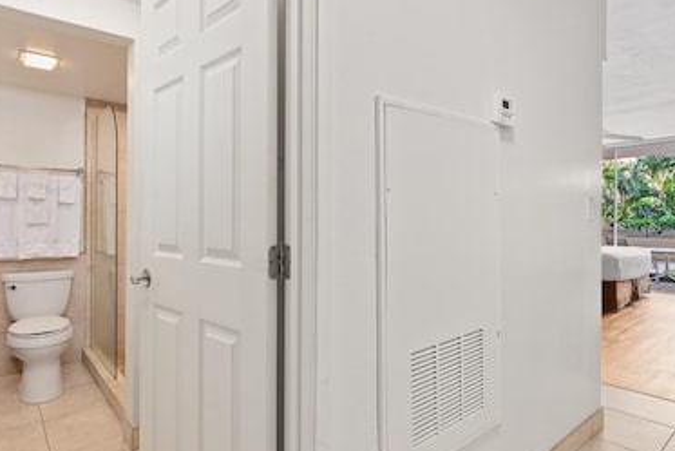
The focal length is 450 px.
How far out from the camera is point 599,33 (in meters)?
2.48

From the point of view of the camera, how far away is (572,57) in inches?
86.8

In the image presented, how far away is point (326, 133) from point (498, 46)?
3.19 ft

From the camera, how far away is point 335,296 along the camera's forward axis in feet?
3.77

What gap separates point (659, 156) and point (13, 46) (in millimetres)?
8856

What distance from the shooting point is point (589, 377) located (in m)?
2.36

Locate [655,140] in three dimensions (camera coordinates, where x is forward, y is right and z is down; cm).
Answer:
(742, 488, -129)

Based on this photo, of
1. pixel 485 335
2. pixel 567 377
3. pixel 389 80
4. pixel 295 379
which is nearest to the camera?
pixel 295 379

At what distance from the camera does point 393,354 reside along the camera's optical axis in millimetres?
1295

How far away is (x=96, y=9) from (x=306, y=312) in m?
1.90

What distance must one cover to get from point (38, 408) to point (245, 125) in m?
2.53

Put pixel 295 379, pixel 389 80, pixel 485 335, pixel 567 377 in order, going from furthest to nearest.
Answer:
pixel 567 377 > pixel 485 335 > pixel 389 80 > pixel 295 379

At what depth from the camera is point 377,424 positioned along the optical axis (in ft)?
4.09

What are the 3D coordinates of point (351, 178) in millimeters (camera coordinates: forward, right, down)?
(1207, 32, -122)

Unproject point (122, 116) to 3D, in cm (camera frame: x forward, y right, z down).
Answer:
(363, -179, -89)

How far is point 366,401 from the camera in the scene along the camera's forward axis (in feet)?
4.01

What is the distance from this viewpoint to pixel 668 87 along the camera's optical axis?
4668 millimetres

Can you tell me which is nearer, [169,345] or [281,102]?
[281,102]

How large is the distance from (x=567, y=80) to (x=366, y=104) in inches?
53.8

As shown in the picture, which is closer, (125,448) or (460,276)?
(460,276)

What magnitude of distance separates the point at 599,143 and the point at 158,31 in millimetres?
2219

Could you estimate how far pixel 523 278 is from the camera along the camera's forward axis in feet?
6.11

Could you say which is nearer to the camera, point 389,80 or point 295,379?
point 295,379
